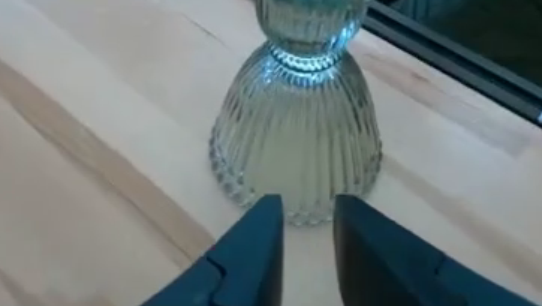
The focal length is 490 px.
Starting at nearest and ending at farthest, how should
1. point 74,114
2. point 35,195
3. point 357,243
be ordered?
1. point 357,243
2. point 35,195
3. point 74,114

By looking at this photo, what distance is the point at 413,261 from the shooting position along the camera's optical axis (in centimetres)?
7.4

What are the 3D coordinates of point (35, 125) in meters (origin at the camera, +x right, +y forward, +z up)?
(-0.106, 0.216, 0.013)

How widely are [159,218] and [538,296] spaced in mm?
143

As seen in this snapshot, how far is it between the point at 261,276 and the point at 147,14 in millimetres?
218

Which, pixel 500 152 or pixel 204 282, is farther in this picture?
pixel 500 152

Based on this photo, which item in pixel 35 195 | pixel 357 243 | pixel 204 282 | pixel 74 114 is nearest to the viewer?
pixel 204 282

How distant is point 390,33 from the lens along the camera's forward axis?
0.249 m

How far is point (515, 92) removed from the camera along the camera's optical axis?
22.8cm

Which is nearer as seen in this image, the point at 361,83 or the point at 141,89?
the point at 361,83

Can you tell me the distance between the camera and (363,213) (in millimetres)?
95

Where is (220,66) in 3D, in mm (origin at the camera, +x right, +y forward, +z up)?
(-25, 236, 42)

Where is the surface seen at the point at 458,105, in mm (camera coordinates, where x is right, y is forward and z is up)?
(87, 224, 22)

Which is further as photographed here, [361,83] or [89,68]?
[89,68]

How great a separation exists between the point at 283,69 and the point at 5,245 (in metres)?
0.125

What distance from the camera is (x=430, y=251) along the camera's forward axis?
78 millimetres

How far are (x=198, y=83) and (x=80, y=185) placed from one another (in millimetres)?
71

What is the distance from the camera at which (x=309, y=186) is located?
18.4 cm

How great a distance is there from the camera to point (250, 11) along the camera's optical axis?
0.258m

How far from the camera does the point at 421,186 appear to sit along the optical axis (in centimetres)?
20.0

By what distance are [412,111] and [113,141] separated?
13.5 centimetres

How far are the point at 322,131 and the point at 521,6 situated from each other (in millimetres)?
532

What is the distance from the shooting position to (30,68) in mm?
234
